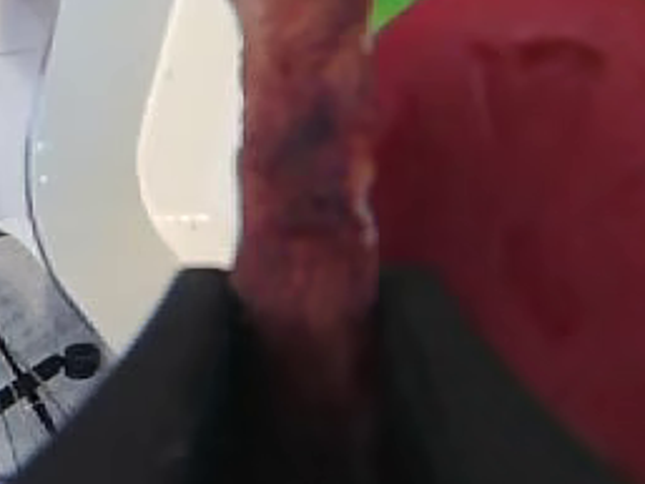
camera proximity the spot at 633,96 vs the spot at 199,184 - the spot at 633,96
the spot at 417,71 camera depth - 18 centimetres
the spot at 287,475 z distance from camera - 11 centimetres
